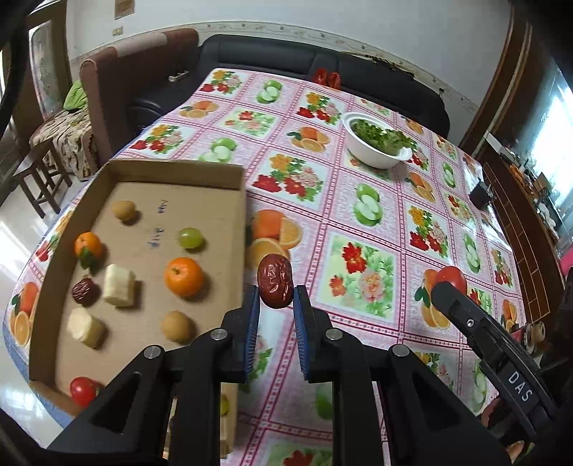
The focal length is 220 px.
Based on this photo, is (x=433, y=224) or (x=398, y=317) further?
(x=433, y=224)

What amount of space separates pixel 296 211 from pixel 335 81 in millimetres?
1183

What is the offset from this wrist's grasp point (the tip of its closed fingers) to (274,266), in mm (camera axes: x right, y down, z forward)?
(0, -18, -9)

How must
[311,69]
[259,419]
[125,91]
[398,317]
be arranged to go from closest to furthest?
1. [259,419]
2. [398,317]
3. [125,91]
4. [311,69]

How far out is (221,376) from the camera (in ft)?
0.214

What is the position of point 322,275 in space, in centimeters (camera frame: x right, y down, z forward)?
(5.1, 4.5, 23.7)

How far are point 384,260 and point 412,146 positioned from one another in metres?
0.363

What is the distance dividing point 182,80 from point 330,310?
160.8 centimetres

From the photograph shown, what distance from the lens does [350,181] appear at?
1.100 ft

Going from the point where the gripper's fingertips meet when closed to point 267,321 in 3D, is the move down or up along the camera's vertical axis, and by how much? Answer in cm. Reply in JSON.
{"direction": "down", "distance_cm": 4.7}

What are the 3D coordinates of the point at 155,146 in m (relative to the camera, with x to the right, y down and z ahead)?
(-0.208, -0.155, 0.322)

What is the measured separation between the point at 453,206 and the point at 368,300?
348 millimetres

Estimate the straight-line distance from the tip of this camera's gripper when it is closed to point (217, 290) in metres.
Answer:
0.094

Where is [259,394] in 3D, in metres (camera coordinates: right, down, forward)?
(-0.014, 0.140, 0.157)

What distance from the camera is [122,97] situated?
0.871m

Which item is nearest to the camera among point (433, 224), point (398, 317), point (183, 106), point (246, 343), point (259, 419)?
point (246, 343)

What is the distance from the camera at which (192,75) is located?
1.203m

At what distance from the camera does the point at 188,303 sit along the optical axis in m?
0.190

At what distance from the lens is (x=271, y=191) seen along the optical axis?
0.299 meters

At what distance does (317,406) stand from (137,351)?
6.73 inches

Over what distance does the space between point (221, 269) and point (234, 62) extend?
5.024 ft

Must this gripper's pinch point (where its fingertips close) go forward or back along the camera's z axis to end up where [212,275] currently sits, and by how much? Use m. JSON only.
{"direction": "forward", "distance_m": 0.082}

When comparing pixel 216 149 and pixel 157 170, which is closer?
pixel 157 170

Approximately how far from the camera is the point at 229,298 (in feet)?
0.652

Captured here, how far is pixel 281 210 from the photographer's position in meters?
0.282

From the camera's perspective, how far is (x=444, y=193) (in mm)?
391

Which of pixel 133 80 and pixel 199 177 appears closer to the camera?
pixel 199 177
